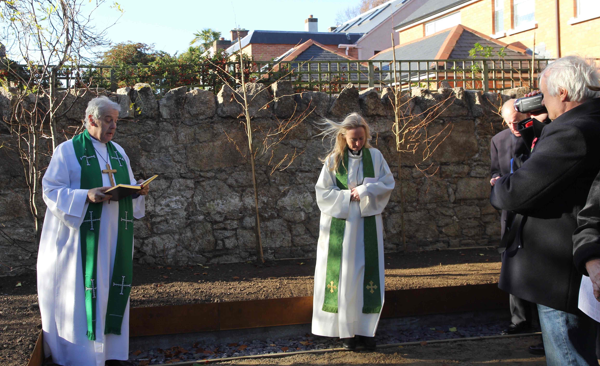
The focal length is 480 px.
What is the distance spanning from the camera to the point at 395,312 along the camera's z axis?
4.25 m

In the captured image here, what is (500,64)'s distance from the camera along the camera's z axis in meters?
13.4

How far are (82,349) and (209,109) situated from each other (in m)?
3.20

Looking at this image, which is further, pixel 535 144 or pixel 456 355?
pixel 456 355

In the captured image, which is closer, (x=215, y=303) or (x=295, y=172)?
(x=215, y=303)

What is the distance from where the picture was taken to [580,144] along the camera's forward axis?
1.93 meters

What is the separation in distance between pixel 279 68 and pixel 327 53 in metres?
12.8

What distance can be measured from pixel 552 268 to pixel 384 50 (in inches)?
934

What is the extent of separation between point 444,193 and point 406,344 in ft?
9.65

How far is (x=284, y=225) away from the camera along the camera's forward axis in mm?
5862

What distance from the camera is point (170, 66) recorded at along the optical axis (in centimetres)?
625

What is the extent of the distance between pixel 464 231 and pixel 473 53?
506 cm

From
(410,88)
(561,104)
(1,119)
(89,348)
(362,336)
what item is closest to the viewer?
(561,104)

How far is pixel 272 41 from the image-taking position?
29.2 meters

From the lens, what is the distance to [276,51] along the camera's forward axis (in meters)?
29.4

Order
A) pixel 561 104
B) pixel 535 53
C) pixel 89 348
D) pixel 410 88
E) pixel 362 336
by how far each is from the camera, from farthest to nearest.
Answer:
pixel 535 53 → pixel 410 88 → pixel 362 336 → pixel 89 348 → pixel 561 104

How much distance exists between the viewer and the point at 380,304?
370 cm

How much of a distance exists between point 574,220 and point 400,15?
29.0 m

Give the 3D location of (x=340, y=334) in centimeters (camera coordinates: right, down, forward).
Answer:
(30, 114, 363)

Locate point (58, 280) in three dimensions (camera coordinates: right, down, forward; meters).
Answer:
(-1.57, 0.63, 3.14)

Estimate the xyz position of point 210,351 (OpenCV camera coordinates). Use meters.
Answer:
(-0.71, 1.35, 3.86)

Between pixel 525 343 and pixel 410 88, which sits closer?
pixel 525 343

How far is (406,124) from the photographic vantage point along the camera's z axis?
241 inches
